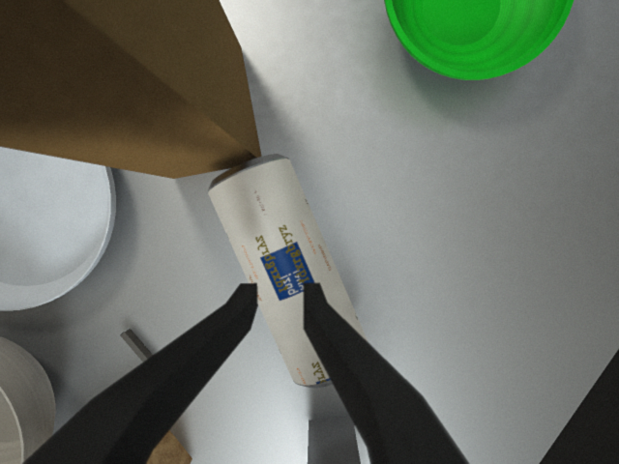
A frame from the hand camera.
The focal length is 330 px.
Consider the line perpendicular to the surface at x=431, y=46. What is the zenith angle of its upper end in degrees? 29
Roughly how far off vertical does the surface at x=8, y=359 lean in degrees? 11
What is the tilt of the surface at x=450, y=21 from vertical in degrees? 90
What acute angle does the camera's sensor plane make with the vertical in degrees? 85
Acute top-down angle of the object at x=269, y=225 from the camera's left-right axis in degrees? 67
